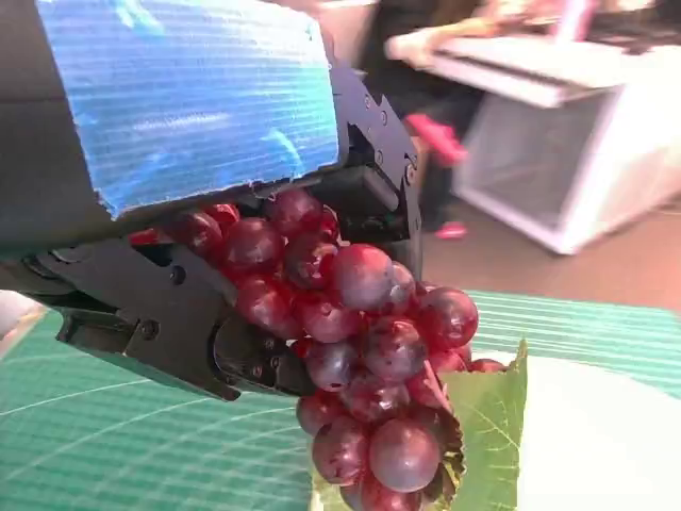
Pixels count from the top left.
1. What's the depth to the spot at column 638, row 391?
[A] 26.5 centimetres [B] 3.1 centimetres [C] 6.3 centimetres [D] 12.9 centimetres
A
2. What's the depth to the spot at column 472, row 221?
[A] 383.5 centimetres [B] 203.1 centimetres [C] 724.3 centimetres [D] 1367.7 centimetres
B
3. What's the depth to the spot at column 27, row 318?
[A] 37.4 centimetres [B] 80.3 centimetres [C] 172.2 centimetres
A
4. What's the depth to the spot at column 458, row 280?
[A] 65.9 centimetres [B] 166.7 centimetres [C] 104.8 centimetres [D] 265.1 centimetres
B
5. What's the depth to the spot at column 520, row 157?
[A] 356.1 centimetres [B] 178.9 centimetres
B
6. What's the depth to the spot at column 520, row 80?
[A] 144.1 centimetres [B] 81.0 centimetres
A
